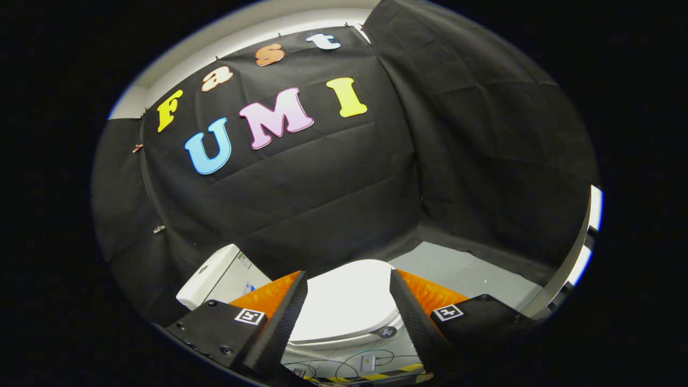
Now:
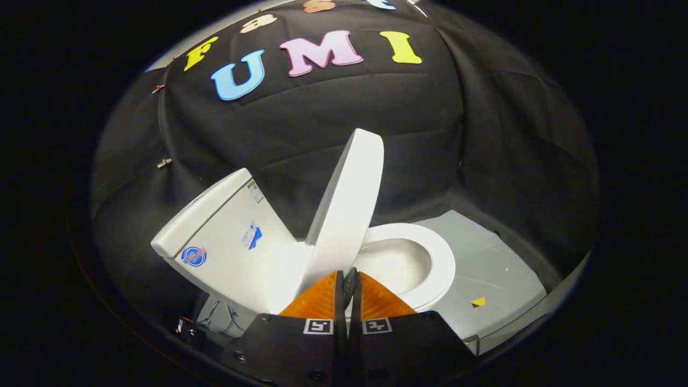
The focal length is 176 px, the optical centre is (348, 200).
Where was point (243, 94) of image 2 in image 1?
[216, 169]
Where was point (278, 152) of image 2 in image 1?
[258, 221]
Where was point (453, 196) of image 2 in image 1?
[423, 229]
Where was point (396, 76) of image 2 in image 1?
[345, 132]
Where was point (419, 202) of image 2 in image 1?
[393, 242]
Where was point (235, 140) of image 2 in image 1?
[218, 212]
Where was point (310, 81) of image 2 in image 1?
[271, 153]
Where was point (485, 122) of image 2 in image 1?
[434, 155]
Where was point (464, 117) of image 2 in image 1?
[415, 156]
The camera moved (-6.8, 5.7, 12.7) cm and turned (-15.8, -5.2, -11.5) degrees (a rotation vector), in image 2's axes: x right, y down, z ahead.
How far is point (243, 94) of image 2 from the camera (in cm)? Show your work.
Same point in image 1: (216, 169)
Lens distortion: too large to triangulate
Estimated depth ~ 57.2 cm
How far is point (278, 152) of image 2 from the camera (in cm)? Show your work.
Same point in image 1: (258, 221)
Lens distortion: too large to triangulate
Estimated depth ~ 75.1 cm
